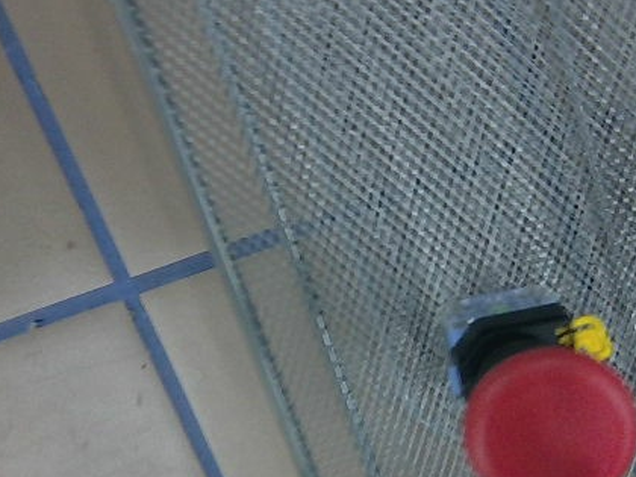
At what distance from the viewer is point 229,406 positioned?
0.404 meters

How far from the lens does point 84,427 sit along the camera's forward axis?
42.0 centimetres

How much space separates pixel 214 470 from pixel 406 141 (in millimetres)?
225

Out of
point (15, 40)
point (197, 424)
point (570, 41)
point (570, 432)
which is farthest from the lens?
point (197, 424)

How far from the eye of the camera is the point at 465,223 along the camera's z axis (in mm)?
334

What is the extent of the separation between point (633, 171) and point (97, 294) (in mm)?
288

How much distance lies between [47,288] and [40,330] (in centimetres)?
2.6

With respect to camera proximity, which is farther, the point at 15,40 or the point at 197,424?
the point at 197,424

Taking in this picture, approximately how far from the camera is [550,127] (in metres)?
0.320

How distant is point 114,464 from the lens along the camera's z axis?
0.422 meters

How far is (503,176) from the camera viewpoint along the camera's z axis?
32.7 centimetres

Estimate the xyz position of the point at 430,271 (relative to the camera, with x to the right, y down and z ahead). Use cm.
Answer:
(5.6, 1.6, 34.5)

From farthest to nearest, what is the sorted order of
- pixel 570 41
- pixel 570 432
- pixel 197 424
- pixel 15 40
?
pixel 197 424
pixel 15 40
pixel 570 41
pixel 570 432

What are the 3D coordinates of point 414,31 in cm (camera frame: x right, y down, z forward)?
(4.4, -9.5, 32.3)

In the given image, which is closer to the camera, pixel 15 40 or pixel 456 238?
pixel 456 238

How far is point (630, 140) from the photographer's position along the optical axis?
1.039 feet

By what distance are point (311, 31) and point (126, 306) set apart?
7.12 inches

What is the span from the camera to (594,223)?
325 millimetres

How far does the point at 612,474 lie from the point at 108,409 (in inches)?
12.28

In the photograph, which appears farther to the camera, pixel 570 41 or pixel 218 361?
pixel 218 361

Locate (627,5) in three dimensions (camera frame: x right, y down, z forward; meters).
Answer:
(0.139, -0.105, 0.308)

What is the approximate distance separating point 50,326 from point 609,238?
305 millimetres

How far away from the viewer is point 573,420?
0.180m
